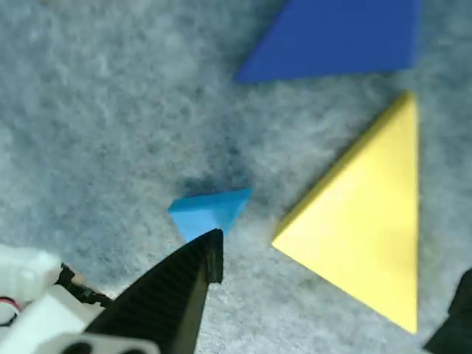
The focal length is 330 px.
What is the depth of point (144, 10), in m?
0.099
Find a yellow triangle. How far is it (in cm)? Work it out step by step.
Pixel: (361, 229)
Endpoints: (291, 211), (418, 212)
Size in pixels = sqrt((418 - 291)^2 + (212 - 211)^2) = 127 px
Actual size: about 4.1 cm
Depth = focal length * actual size / size in pixels = 330 * 4.1 / 127 = 10.7 cm
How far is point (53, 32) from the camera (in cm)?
10.9
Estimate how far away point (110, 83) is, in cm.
11.4
